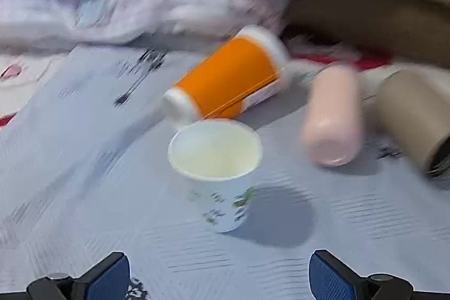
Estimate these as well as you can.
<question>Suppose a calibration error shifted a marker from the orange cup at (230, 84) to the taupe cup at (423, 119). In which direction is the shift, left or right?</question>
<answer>right</answer>
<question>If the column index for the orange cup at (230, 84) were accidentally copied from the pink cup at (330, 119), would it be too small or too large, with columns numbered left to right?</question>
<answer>too large</answer>
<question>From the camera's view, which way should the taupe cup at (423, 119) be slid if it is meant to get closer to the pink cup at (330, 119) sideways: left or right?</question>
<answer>left</answer>
